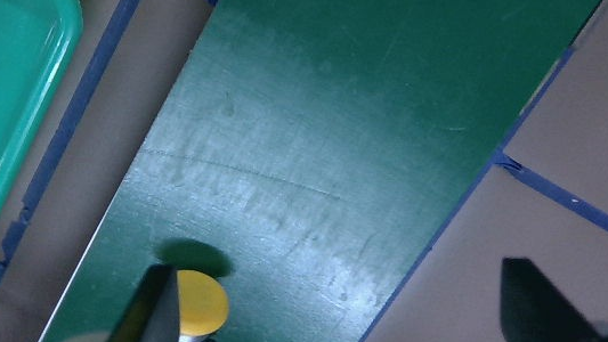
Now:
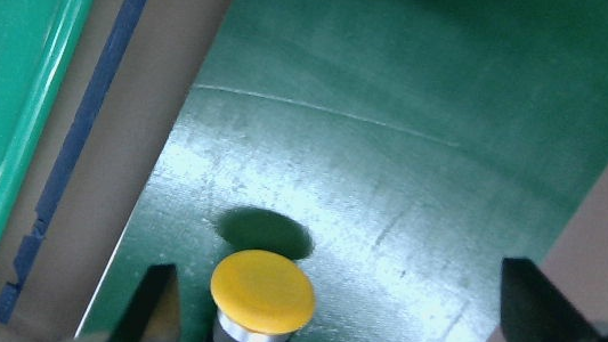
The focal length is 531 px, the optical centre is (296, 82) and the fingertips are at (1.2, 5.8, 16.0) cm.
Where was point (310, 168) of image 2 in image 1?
[229, 211]
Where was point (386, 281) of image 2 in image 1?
[285, 293]
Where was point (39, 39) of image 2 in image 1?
[32, 61]
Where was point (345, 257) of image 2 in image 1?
[255, 274]
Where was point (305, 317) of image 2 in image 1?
[220, 321]
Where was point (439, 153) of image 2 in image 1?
[327, 200]
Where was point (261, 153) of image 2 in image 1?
[192, 200]
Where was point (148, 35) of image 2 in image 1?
[124, 60]
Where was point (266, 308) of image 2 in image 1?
[190, 315]
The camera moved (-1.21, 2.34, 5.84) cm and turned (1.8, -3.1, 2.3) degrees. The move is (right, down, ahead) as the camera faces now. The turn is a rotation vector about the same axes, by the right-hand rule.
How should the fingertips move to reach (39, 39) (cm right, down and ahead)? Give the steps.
Match in image 1: (32, 61)
Lens distortion: small
Corrected for the turn = (32, 61) rotated by (-1.8, 3.1, -2.3) degrees = (67, 88)
Disparity in y = 88 - 39 = 49 px
Pixels from centre = 88 - 82 = 6 px
Depth = (focal length * move down - pixels from centre * move ahead) / disparity = (531 * 2.34 - 6 * 5.84) / 49 = (1242.54 - 35.04) / 49 = 1207.5 / 49 = 24.6 cm
Right of the camera = (x - centre x) * depth / focal length = (39 - 296) * 24.6 / 531 = -11.9 cm
Down from the camera = (y - centre y) * depth / focal length = (39 - 82) * 24.6 / 531 = -2.0 cm
From the fingertips = (right, down, depth) - fingertips = (-11.9, -2.0, 24.6) - (1.2, 5.8, 16.0) = (-13.1, -7.8, 8.6) cm
Between the fingers? no
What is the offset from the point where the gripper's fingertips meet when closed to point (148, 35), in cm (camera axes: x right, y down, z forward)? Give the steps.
Match in image 1: (124, 60)
Lens distortion: small
Corrected for the turn = (124, 60) rotated by (-1.8, 3.1, -2.3) degrees = (155, 83)
Disparity in y = 83 - 35 = 48 px
Pixels from centre = 83 - 82 = 1 px
Depth = (focal length * move down - pixels from centre * move ahead) / disparity = (531 * 2.34 - 1 * 5.84) / 48 = (1242.54 - 5.84) / 48 = 1236.7 / 48 = 25.8 cm
Right of the camera = (x - centre x) * depth / focal length = (148 - 296) * 25.8 / 531 = -7.2 cm
Down from the camera = (y - centre y) * depth / focal length = (35 - 82) * 25.8 / 531 = -2.3 cm
From the fingertips = (right, down, depth) - fingertips = (-7.2, -2.3, 25.8) - (1.2, 5.8, 16.0) = (-8.4, -8.1, 9.8) cm
Between the fingers? no
